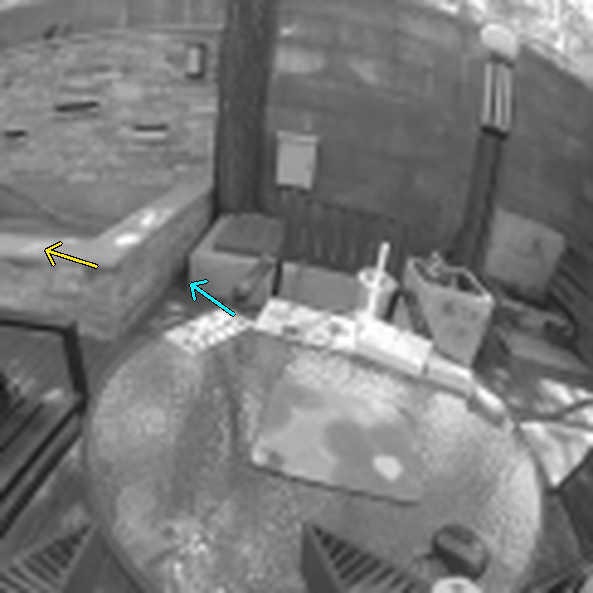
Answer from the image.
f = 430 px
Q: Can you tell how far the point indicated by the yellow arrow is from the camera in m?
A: 1.82 m
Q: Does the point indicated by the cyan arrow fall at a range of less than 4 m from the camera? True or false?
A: true
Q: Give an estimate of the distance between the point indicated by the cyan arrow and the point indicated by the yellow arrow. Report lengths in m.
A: 0.96 m
